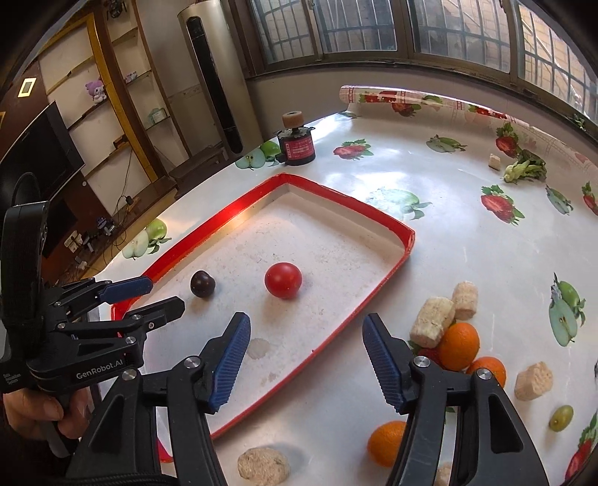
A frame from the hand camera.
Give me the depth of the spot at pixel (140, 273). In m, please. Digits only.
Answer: 0.278
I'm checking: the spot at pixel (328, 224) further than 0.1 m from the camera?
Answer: yes
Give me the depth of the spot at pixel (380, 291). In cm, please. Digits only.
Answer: 19.7
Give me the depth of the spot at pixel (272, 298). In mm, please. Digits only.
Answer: 212
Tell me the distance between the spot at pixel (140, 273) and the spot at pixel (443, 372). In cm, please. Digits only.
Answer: 36.4
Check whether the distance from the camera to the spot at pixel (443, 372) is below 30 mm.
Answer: no
